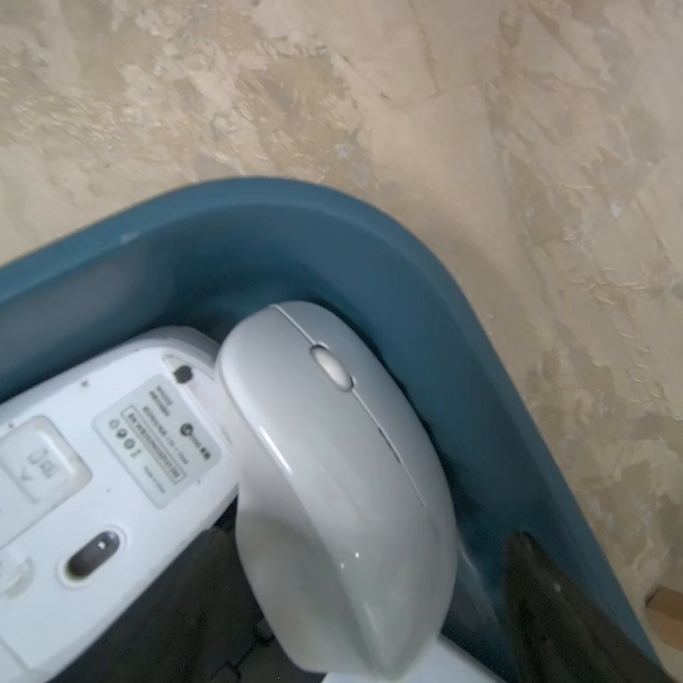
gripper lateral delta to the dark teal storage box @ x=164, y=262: left by 0.046 m
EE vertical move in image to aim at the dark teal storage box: up
